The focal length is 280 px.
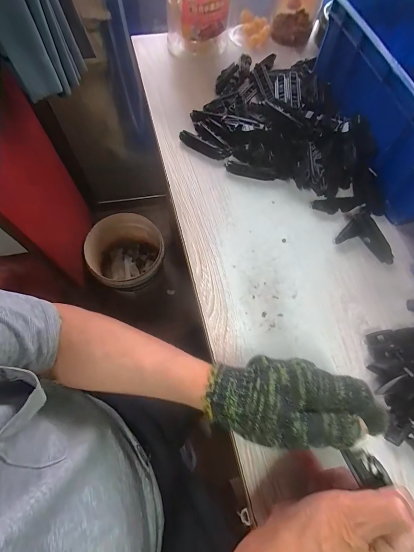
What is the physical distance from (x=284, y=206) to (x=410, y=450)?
332mm

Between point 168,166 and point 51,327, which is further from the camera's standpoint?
point 168,166

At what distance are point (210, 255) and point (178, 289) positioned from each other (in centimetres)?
77.0

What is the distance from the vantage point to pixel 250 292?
14.42 inches

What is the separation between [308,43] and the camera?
0.584 metres

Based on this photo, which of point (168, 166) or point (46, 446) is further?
point (168, 166)

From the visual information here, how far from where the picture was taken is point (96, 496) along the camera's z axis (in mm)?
270

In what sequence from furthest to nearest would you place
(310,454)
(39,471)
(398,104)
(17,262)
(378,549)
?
(17,262) → (398,104) → (310,454) → (39,471) → (378,549)

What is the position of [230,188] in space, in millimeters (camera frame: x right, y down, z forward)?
(36, -135, 432)

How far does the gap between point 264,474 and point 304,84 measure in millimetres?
583

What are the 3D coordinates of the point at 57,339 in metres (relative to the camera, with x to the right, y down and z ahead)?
(-0.161, 0.068, 0.301)

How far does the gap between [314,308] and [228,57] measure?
529 millimetres

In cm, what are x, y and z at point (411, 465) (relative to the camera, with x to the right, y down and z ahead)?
(21.9, 20.2, 29.9)

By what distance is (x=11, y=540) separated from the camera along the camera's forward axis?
18.0cm

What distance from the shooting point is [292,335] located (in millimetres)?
348

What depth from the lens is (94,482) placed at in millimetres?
275

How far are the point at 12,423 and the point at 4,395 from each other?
53 millimetres

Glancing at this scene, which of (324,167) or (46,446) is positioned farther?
(324,167)

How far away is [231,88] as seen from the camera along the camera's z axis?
50.2 centimetres

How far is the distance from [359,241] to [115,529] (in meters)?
0.442

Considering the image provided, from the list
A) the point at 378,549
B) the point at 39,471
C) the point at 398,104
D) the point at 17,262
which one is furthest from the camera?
the point at 17,262

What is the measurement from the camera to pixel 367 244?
15.60 inches

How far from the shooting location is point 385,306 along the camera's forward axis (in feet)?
1.212
